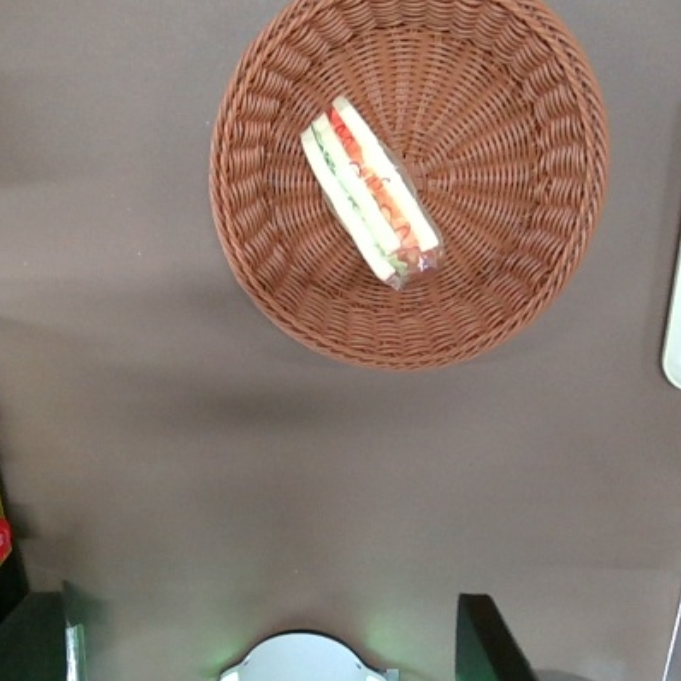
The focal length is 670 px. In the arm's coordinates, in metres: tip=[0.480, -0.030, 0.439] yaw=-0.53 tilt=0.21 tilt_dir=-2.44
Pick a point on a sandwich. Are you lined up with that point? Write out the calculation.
Sandwich: at (367, 189)
Spot straight below the gripper: (333, 274)
Offset right in the image ≈ 0.026 m
Offset up in the image ≈ 0.074 m
Image right, in the arm's axes = (cos(yaw), sin(yaw)) = (cos(-0.53), sin(-0.53)) = (0.863, -0.506)
Image up, in the arm's axes = (-sin(yaw), cos(yaw)) = (0.506, 0.863)
Move = offset right · image right + offset up · image up = 0.026 · (0.863, -0.506) + 0.074 · (0.506, 0.863) = (0.060, 0.051) m
Target = tip + move = (0.480, -0.030) + (0.060, 0.051) = (0.540, 0.021) m
Distance to move = √(0.060² + 0.051²) = 0.079 m
Lined up (within 0.02 m)? 0.079 ≥ 0.02, so no
